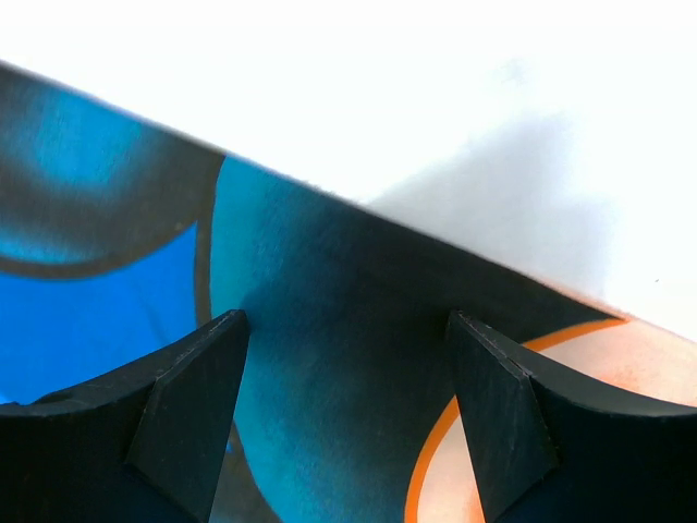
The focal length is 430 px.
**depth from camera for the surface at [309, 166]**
Around 142 mm

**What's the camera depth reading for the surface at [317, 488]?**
Around 161 mm

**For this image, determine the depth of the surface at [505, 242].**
Around 142 mm

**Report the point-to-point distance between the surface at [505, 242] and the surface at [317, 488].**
Around 114 mm

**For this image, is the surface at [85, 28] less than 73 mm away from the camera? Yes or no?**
No

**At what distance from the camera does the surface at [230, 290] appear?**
Around 150 mm

